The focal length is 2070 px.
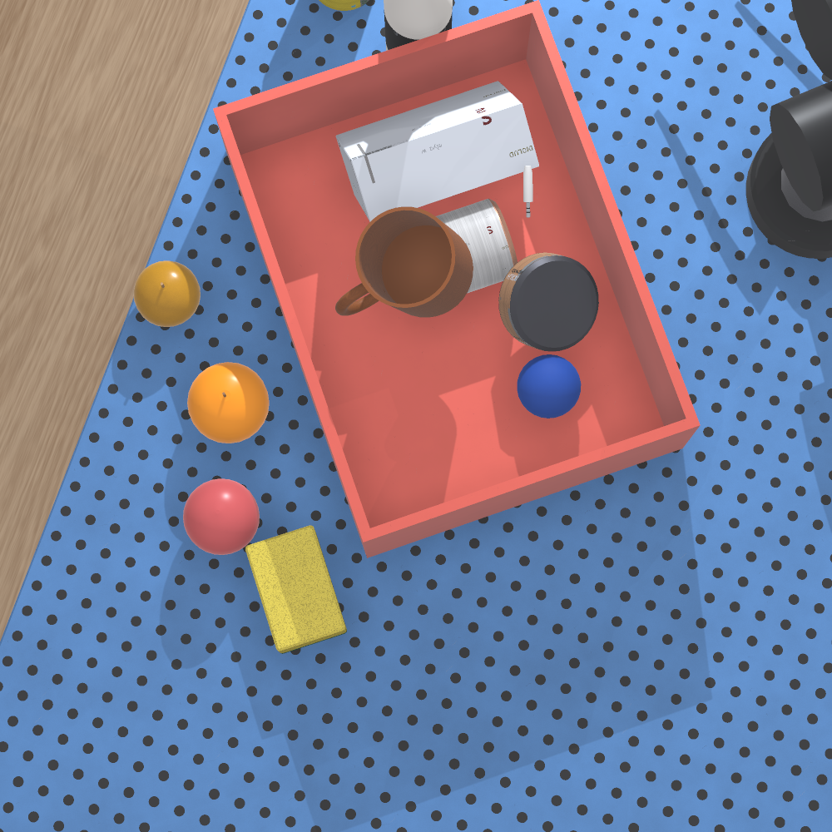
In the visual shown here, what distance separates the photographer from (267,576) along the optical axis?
1796mm

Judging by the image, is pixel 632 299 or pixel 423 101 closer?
pixel 632 299

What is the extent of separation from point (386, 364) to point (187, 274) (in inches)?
7.69

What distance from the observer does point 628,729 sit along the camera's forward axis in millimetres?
1811

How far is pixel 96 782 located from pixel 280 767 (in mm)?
162

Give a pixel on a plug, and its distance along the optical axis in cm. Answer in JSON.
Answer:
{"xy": [527, 188], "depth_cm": 181.1}

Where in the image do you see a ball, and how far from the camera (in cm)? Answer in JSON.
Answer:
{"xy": [548, 386], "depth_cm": 180.6}

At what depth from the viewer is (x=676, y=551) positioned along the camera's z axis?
1.839 metres

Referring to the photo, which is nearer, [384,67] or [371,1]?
[384,67]

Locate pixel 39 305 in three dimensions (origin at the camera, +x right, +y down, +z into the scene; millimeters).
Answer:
(-502, -147, 2753)

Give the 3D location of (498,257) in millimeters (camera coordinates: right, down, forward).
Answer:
(73, -139, 1816)

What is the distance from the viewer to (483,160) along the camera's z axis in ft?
5.921

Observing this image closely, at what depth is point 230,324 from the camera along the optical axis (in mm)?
1877

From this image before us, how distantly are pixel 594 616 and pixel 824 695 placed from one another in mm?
212

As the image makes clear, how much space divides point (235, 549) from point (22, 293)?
3.483 feet

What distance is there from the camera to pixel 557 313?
181.4 centimetres

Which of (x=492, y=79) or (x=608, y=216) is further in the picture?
(x=492, y=79)

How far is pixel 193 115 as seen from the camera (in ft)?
9.184

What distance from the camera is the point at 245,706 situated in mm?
1816
